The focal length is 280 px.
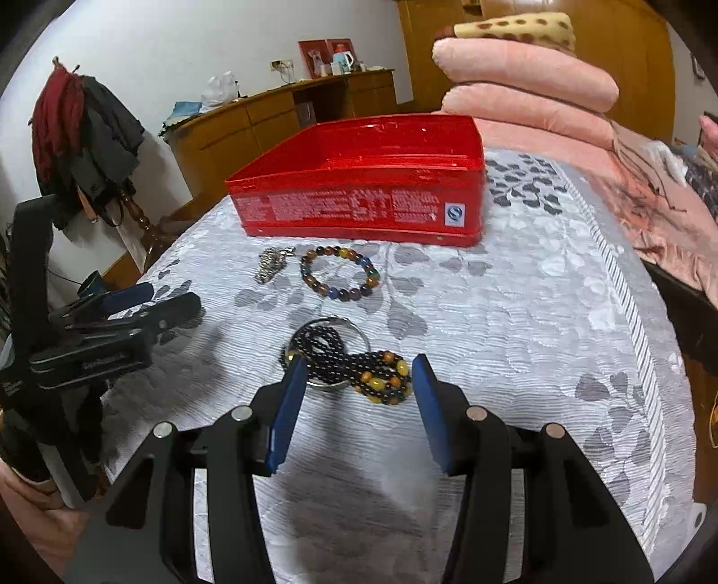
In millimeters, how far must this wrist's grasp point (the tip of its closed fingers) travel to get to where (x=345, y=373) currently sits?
17

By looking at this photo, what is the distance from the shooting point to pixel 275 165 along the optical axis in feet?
1.034

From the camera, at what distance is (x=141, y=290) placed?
19.5 cm

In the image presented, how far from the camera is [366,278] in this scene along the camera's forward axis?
0.670 ft

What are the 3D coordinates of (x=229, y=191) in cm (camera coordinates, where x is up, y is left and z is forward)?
(10.5, 13.3, 24.5)

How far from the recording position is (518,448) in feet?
0.206

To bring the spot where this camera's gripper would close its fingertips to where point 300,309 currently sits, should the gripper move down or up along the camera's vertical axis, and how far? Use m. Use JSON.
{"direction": "up", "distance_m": 0.026}

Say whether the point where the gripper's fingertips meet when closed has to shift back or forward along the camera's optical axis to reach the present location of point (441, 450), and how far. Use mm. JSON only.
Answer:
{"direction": "back", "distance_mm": 60}

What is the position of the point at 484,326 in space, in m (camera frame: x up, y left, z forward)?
(-0.019, -0.076, 0.156)

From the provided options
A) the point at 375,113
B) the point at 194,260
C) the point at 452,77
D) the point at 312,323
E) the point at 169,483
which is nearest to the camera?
the point at 169,483

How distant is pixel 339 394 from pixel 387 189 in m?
0.147

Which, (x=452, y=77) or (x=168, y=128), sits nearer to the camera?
(x=452, y=77)

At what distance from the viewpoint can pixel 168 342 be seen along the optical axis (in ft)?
0.624

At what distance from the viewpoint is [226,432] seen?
0.065 meters

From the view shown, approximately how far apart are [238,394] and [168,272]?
212mm

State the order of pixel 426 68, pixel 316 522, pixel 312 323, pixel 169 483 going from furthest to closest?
pixel 426 68, pixel 312 323, pixel 316 522, pixel 169 483

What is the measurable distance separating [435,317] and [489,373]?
0.163 feet

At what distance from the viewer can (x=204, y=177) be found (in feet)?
4.337

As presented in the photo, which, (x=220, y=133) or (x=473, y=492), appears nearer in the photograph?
(x=473, y=492)

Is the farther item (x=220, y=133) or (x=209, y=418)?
(x=220, y=133)

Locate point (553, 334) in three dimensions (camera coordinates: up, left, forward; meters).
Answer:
(-0.025, -0.120, 0.140)

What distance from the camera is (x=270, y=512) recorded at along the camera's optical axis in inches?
3.83

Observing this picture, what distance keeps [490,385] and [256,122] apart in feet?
5.970

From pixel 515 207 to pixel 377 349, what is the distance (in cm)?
20.8

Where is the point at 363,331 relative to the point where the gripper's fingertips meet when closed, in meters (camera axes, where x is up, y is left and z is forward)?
(0.014, -0.001, 0.041)

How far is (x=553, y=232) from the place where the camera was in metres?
0.205

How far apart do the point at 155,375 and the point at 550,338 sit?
11.10 inches
